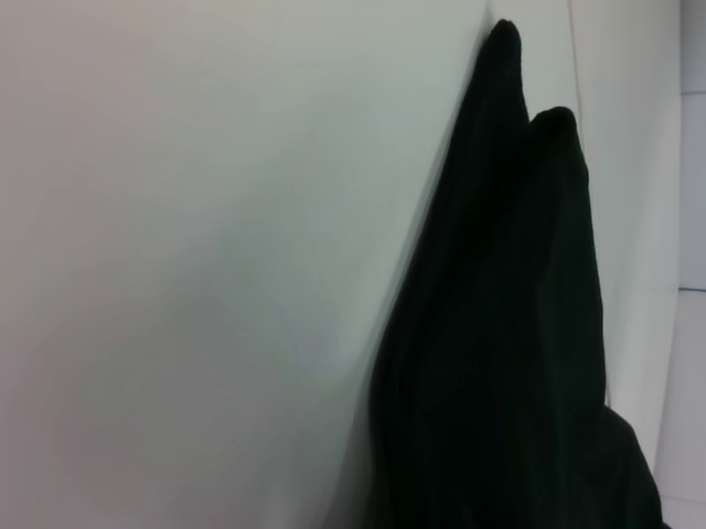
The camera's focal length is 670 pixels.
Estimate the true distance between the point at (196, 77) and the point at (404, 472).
It's about 4.7 inches.
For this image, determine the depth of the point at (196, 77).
The point at (196, 77) sits about 4.3 inches away.
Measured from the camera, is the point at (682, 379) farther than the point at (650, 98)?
Yep
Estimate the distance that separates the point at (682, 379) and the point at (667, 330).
Somewhere around 3.6 inches.
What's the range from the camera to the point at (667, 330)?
Around 39.8 inches.
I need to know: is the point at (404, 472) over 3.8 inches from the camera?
Yep
